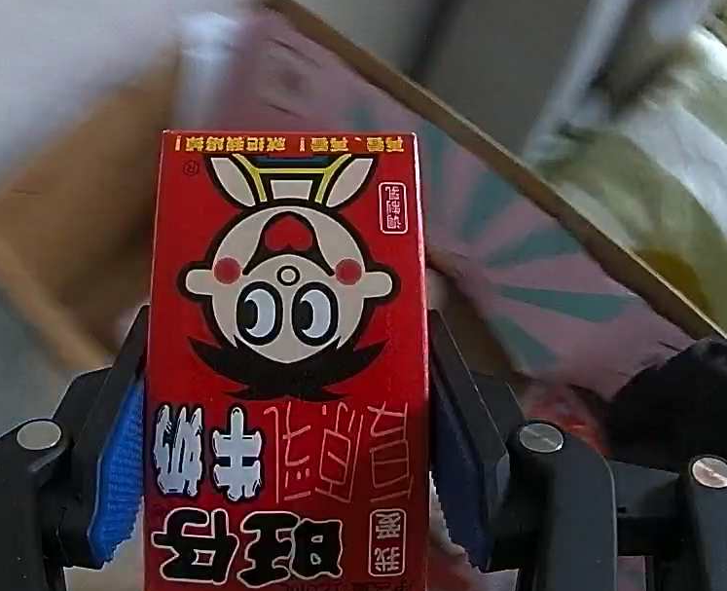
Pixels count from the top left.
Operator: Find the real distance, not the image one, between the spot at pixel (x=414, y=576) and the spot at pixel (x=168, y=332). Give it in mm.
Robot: 59 millimeters
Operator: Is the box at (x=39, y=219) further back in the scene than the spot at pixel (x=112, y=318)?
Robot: no
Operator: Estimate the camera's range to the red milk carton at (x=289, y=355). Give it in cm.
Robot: 10.2 centimeters
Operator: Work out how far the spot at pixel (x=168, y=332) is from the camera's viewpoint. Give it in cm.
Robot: 10.1 centimeters
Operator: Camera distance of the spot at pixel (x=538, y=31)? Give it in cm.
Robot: 46.7 centimeters
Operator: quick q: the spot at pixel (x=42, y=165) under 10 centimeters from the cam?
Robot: no
